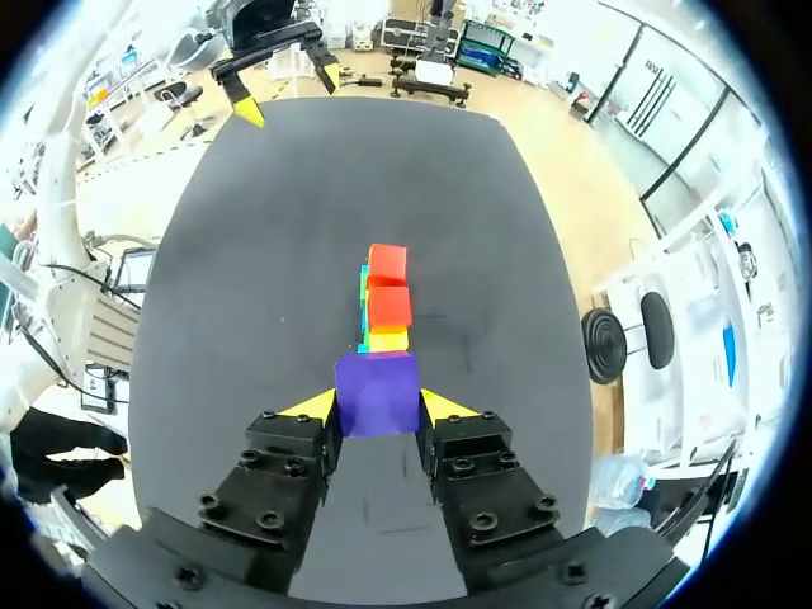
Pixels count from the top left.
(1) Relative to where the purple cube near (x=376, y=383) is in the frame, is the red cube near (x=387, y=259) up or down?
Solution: Up
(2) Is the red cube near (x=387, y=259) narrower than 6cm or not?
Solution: Yes
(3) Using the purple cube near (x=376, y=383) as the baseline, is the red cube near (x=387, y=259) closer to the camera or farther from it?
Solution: Farther
